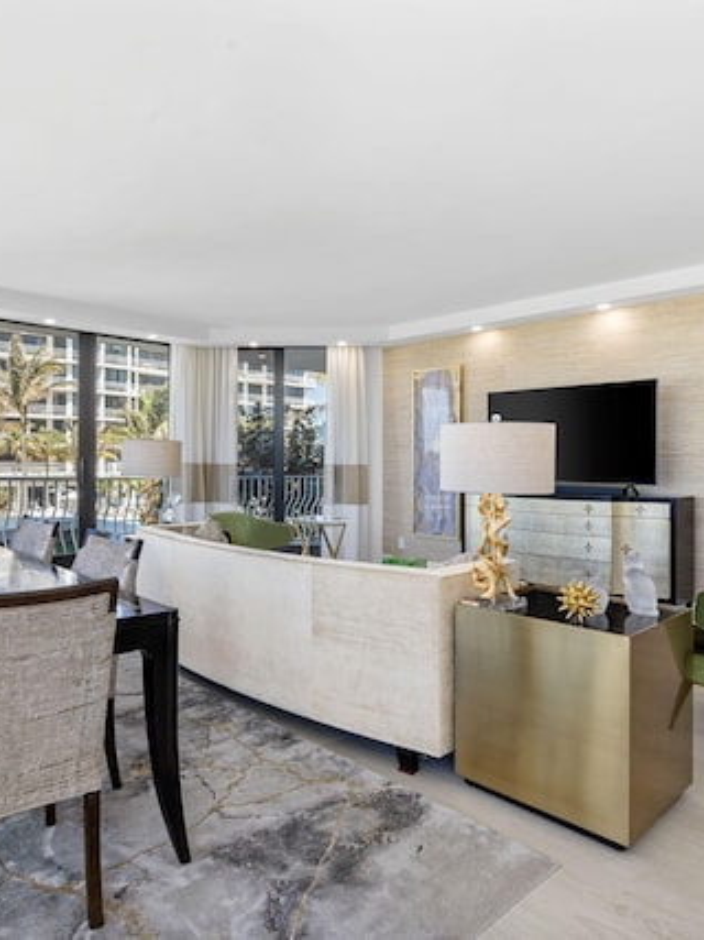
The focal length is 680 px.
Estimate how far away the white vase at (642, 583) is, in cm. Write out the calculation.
Opposite edges: (634, 550), (643, 617)
Real size ≈ 23.4 cm
Size in pixels = √((643 - 634)² + (617 - 550)²) = 68 px
Depth = focal length · real size / size in pixels = 680 · 23.4 / 68 = 234.0 cm
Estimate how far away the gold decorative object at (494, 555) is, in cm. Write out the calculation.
Opposite edges: (486, 492), (495, 604)
Real size ≈ 40.8 cm
Size in pixels = √((495 - 486)² + (604 - 492)²) = 112 px
Depth = focal length · real size / size in pixels = 680 · 40.8 / 112 = 247.7 cm
